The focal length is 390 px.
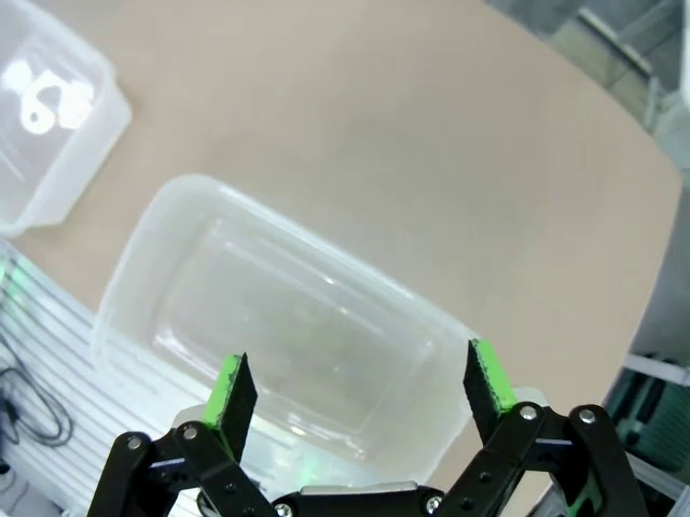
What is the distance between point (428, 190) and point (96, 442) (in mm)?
642

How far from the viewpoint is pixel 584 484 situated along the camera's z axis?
0.07m

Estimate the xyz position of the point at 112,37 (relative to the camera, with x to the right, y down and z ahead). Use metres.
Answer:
(-0.302, -0.299, 0.379)

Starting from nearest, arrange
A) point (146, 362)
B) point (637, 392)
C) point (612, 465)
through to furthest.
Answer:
1. point (612, 465)
2. point (146, 362)
3. point (637, 392)

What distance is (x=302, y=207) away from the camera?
397 millimetres

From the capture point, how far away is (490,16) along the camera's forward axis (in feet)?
1.35

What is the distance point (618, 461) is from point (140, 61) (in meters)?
0.53

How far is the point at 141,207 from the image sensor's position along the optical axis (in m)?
0.39

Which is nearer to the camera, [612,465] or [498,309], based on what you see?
[612,465]

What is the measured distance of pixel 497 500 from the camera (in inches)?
2.70

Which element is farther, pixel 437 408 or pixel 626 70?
pixel 626 70

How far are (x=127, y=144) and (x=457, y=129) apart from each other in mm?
375

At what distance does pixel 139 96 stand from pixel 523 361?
1.791 feet

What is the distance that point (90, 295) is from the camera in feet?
1.25

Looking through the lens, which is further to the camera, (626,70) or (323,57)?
(626,70)

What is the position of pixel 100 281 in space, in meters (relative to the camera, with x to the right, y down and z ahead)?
(-0.276, 0.017, 0.381)

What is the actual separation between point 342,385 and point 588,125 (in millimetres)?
449

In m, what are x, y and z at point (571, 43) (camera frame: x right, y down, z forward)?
(1.044, -1.030, 1.372)

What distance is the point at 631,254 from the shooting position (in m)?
0.42

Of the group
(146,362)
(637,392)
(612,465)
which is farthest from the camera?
(637,392)

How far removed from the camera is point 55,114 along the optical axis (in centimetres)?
37.5

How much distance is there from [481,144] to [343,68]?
0.18 m

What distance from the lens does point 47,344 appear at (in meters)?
0.51
